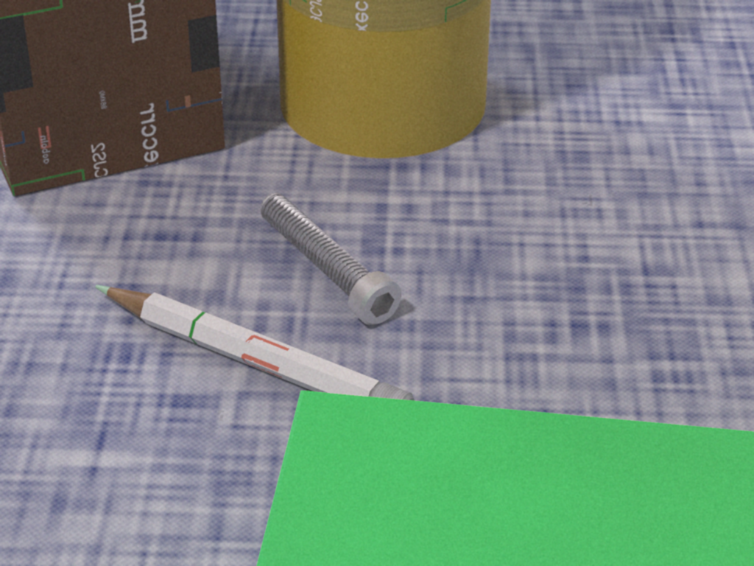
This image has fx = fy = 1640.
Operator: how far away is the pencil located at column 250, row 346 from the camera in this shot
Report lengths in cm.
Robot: 38.2 cm.
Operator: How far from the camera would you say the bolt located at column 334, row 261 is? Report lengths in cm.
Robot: 40.4 cm.
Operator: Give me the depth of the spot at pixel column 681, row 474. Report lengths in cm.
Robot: 27.4 cm.
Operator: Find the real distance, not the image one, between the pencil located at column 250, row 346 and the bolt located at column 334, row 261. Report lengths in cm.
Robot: 3.6 cm.
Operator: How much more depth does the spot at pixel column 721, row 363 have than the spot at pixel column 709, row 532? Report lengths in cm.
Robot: 12.4 cm.
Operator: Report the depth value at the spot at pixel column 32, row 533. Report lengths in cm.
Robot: 34.5 cm.
